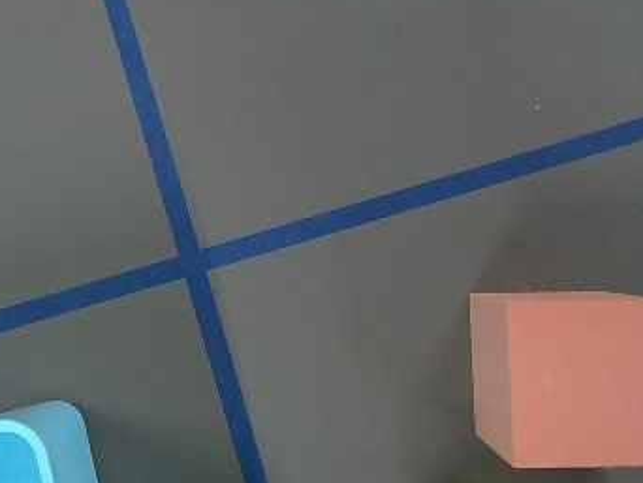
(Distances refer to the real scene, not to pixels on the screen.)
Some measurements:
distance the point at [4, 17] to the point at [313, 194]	16.3 cm
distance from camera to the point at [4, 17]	38.4 cm
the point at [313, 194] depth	39.4 cm
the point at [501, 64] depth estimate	40.1 cm
